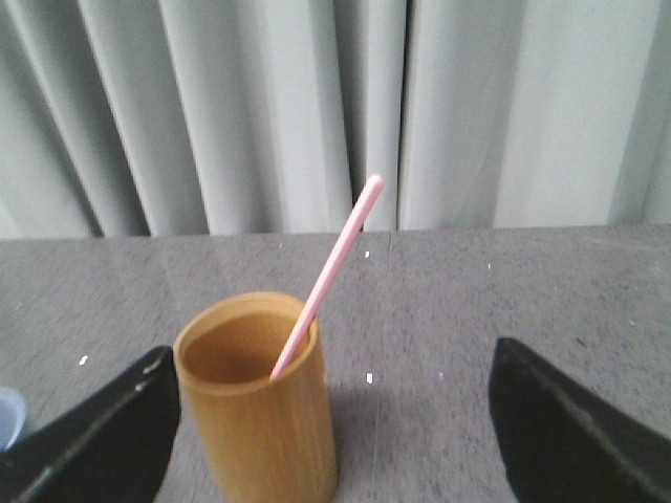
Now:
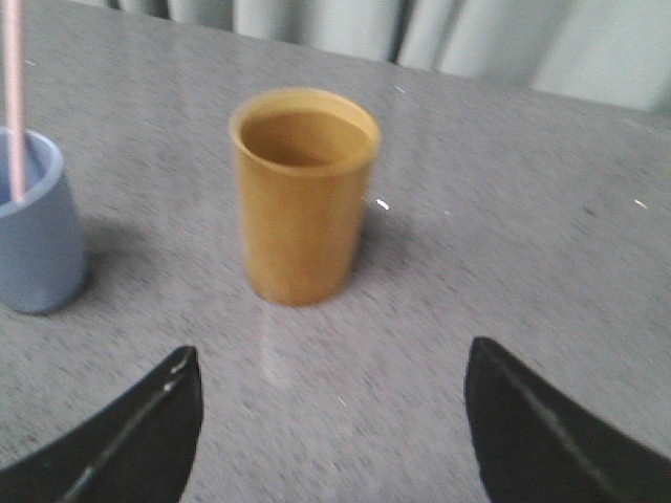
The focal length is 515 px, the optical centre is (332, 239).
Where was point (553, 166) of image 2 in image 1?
[532, 300]
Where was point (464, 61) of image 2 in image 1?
[423, 216]
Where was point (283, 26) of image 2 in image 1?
[253, 217]
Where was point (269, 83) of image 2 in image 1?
[245, 276]
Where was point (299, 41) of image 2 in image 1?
[269, 227]
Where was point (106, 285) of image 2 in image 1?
out of view
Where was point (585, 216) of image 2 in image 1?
[578, 348]
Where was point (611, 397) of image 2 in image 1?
out of view
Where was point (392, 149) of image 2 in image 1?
[371, 316]
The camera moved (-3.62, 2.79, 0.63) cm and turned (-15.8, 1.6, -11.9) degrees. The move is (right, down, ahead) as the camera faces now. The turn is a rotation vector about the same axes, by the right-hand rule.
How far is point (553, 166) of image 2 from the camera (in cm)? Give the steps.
Same point in image 1: (532, 300)
Lens distortion: small
Without the rotation = (532, 300) rotated by (15.8, -1.6, 11.9) degrees = (513, 196)
Parallax in x = 513 - 553 = -40 px
Pixels from centre = 513 - 332 = 181 px
Depth = (focal length * move right - pixels from centre * move ahead) / parallax = (515 * (-3.62) - 181 * 0.63) / (-40) = (-1864.3 - 114.03) / (-40) = -1978.33 / (-40) = 49.5 cm
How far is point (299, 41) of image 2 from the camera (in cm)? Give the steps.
Same point in image 1: (269, 227)
Lens distortion: small
Without the rotation = (269, 227) rotated by (15.8, -1.6, 11.9) degrees = (270, 66)
Parallax in x = 270 - 299 = -29 px
Pixels from centre = 270 - 332 = -62 px
Depth = (focal length * move right - pixels from centre * move ahead) / parallax = (515 * (-3.62) - (-62) * 0.63) / (-29) = (-1864.3 - (-39.06)) / (-29) = -1825.24 / (-29) = 62.9 cm
